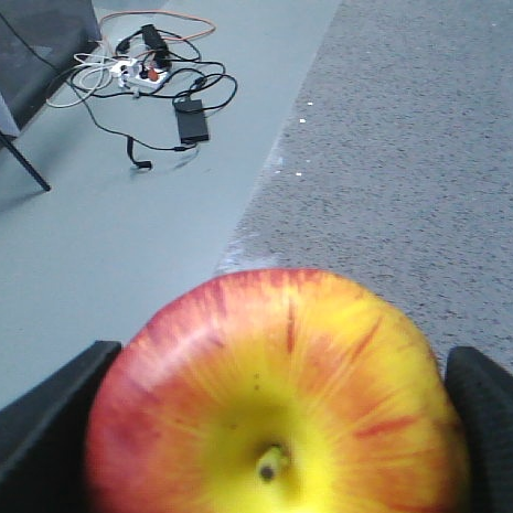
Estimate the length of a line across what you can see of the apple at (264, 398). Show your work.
Physical size ~ 6.3 cm
Edges: (95, 398), (448, 398)
Size in the image = 448 - 95 = 353 px
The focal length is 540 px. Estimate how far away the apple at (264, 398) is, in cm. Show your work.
Distance = focal length * physical size / size in the image = 540 * 6.3 / 353 = 9.6 cm
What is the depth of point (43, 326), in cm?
144.8
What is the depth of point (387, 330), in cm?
9.9
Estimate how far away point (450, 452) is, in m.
0.093
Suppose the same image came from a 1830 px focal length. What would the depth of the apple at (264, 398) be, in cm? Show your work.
Distance = focal length * physical size / size in the image = 1830 * 6.3 / 353 = 32.7 cm
